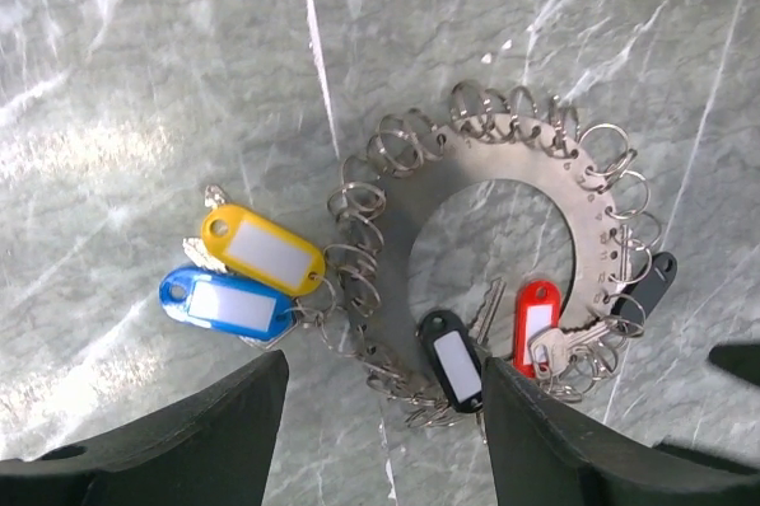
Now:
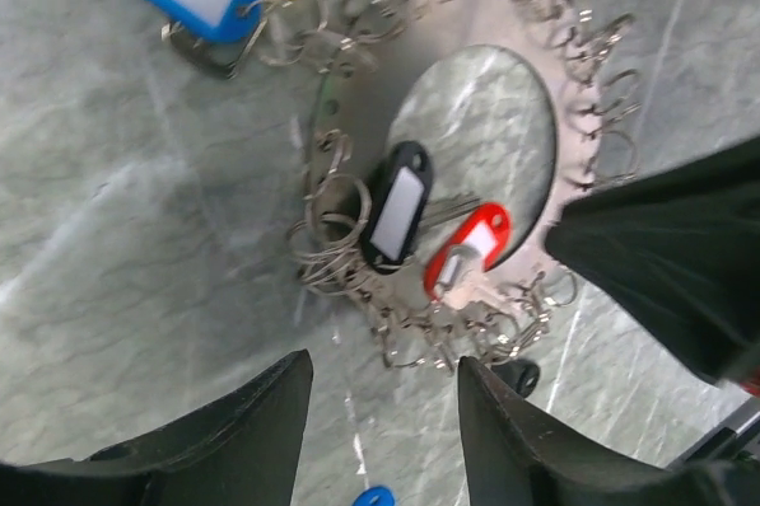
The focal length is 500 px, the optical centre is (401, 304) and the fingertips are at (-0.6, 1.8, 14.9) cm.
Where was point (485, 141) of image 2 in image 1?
[511, 215]
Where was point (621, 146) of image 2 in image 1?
[651, 223]
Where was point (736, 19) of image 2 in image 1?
out of view
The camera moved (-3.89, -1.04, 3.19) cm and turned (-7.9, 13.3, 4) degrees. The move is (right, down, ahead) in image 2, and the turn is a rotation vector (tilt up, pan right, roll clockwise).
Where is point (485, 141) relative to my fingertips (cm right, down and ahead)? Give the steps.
Match in image 1: (511, 215)
Lens distortion: small
Corrected for the turn = (511, 215) rotated by (7.9, -13.3, -4) degrees = (386, 141)
Shift in x = 386 - 485 = -99 px
Pixels from centre = 386 - 401 = -15 px
Depth = (focal length * move right - pixels from centre * move ahead) / shift = (500 * (-3.89) - (-15) * 3.19) / (-99) = (-1945 - (-47.85)) / (-99) = -1897.15 / (-99) = 19.2 cm
Right of the camera = (x - centre x) * depth / focal length = (485 - 401) * 19.2 / 500 = 3.2 cm
Down from the camera = (y - centre y) * depth / focal length = (141 - 304) * 19.2 / 500 = -6.3 cm
Offset = (right, down, depth) - fingertips = (3.2, -6.3, 19.2) - (-0.6, 1.8, 14.9) = (3.8, -8.1, 4.3) cm
Between the fingers? no
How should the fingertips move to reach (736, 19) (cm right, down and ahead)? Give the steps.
Match in image 1: out of view, so can't triangulate
Estimated depth ≈ 25.2 cm
Right of the camera ≈ 17.1 cm
Down from the camera ≈ -14.6 cm
Offset = (right, down, depth) - fingertips = (17.1, -14.6, 25.2) - (-0.6, 1.8, 14.9) = (17.7, -16.4, 10.3) cm
Between the fingers? no
